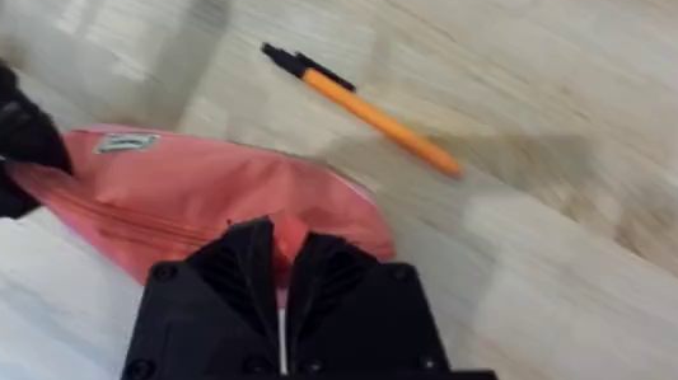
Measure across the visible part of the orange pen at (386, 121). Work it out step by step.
Real size ≈ 14.6 cm
Edges: (266, 43), (461, 170)
Size in pixels = √((461 − 266)² + (170 − 43)²) = 233 px
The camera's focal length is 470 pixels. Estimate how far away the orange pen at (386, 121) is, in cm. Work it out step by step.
Distance = focal length × real size ÷ size in pixels = 470 × 14.6 ÷ 233 = 29.5 cm
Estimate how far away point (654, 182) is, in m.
0.279
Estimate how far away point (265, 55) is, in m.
0.304
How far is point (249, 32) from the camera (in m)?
0.304
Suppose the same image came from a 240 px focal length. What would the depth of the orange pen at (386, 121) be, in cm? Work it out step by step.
Distance = focal length × real size ÷ size in pixels = 240 × 14.6 ÷ 233 = 15.0 cm
